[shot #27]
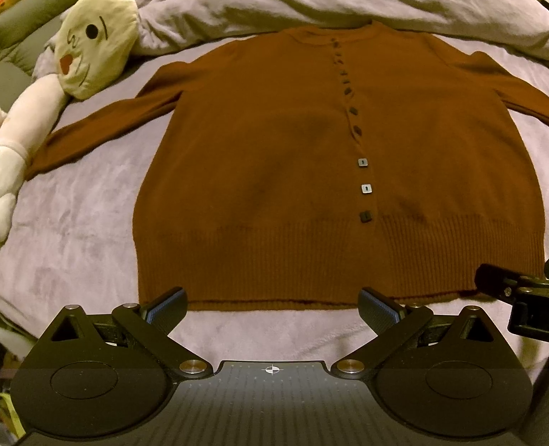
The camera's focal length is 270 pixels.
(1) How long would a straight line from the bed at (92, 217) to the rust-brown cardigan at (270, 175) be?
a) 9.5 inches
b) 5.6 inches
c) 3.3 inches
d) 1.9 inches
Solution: a) 9.5 inches
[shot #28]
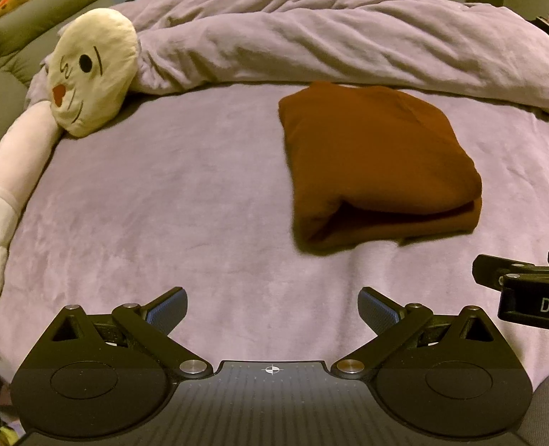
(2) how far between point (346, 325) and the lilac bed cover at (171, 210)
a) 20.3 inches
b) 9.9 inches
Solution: b) 9.9 inches
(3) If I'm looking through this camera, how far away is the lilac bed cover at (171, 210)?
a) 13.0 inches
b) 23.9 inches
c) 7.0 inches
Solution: a) 13.0 inches
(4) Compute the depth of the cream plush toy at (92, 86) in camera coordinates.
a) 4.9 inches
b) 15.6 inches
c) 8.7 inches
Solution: b) 15.6 inches
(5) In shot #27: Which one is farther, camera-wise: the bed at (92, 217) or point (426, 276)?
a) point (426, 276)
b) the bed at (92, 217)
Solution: b) the bed at (92, 217)
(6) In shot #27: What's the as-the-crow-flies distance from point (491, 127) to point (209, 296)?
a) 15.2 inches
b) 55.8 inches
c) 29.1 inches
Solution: a) 15.2 inches
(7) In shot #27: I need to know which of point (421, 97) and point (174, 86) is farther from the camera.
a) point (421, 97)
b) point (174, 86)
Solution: b) point (174, 86)
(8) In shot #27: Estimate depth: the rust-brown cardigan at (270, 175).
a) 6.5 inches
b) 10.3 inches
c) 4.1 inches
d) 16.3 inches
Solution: b) 10.3 inches
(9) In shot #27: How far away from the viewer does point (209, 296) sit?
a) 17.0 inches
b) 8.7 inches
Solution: b) 8.7 inches
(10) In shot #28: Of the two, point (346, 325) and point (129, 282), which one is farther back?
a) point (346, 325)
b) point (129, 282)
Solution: b) point (129, 282)
